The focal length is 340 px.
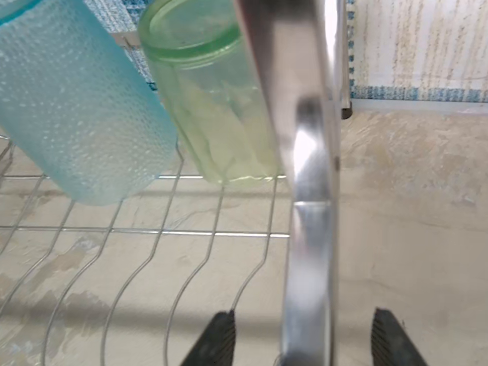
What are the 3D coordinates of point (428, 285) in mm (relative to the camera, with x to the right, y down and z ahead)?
(118, 61, 207)

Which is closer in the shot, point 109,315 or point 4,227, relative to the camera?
point 109,315

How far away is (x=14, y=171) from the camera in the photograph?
1.180 feet

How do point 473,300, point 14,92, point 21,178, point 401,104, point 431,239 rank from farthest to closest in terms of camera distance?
point 21,178
point 401,104
point 431,239
point 473,300
point 14,92

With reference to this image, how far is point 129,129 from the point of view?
21.3cm

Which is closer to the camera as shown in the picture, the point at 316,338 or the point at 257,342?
the point at 316,338

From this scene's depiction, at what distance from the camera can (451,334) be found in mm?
192

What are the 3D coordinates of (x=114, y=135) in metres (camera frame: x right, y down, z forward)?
(-0.072, -0.027, 0.208)

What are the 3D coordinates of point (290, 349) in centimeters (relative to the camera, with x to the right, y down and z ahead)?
(1.1, 3.2, 7.5)

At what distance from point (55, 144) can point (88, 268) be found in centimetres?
11.6

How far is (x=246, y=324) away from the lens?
0.23m

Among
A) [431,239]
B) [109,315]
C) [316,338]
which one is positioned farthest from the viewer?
[109,315]

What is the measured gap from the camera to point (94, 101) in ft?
0.63

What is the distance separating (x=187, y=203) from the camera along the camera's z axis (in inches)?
11.39

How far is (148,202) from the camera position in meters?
0.30

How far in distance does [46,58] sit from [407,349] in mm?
180

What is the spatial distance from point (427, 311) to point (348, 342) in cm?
5.1

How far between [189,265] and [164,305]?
2.8 cm

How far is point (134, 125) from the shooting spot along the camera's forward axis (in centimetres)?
21.6

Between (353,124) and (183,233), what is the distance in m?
0.16

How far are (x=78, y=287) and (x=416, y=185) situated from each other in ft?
0.84

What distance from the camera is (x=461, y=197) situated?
225 millimetres

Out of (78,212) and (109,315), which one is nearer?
(109,315)
